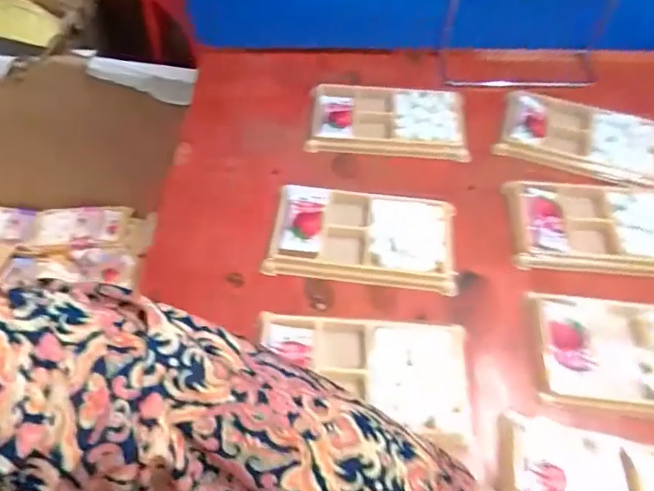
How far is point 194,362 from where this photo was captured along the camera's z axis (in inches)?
5.97

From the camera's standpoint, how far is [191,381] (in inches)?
5.88

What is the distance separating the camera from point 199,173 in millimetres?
404

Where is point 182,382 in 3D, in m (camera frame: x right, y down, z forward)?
(-0.045, 0.043, 0.149)

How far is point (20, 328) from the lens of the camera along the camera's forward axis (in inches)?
5.42

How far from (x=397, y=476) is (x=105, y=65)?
0.581m

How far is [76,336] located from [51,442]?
0.030m

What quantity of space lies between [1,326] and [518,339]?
28.9cm

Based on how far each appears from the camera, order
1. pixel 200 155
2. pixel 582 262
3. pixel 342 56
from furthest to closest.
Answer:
pixel 342 56
pixel 200 155
pixel 582 262

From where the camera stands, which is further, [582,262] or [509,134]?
[509,134]

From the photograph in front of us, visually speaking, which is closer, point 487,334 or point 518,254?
point 487,334

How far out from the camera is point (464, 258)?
0.359 metres

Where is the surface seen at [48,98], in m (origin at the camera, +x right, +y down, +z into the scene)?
(-0.366, -0.193, 0.632)

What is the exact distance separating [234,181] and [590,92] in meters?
0.357

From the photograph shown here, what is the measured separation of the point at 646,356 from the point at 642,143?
0.205 metres

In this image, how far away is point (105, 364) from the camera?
145 millimetres

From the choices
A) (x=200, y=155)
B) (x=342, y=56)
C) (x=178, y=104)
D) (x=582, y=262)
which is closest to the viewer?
(x=582, y=262)

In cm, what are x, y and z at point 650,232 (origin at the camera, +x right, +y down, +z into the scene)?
(24.6, -1.0, 36.5)

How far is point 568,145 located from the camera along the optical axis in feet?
1.369

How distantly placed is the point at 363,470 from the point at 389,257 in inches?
7.92

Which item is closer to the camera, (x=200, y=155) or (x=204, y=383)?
(x=204, y=383)

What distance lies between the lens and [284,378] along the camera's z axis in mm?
170

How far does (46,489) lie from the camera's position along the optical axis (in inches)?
5.31
